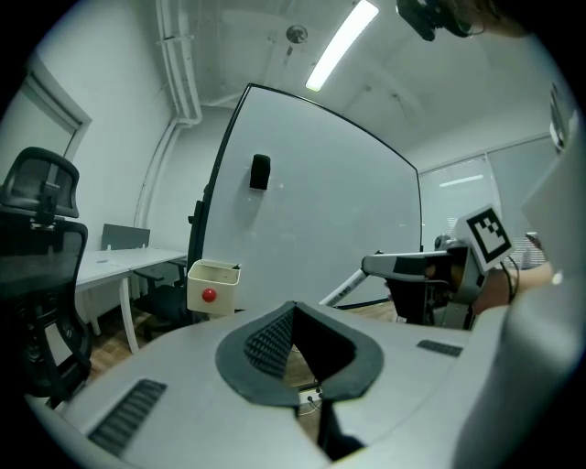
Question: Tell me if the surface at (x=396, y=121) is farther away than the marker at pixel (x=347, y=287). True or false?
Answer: true

